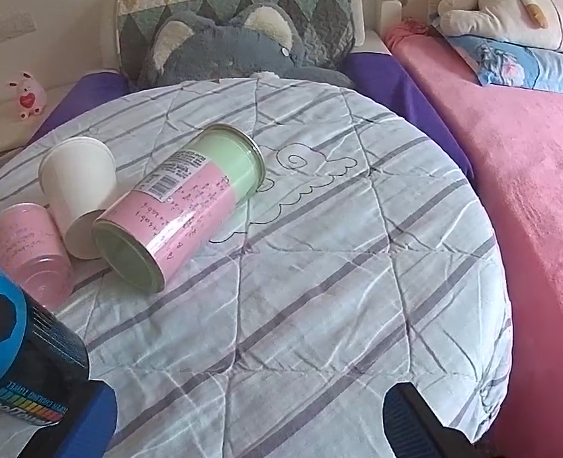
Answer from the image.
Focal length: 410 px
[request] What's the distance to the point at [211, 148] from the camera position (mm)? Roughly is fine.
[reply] 299 mm
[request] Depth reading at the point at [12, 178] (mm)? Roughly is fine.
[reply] 410 mm
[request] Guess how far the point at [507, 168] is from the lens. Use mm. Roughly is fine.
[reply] 641 mm
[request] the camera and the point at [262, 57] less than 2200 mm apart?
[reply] Yes
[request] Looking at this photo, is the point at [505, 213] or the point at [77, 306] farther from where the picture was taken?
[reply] The point at [505, 213]
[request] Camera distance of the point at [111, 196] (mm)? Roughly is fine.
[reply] 296 mm
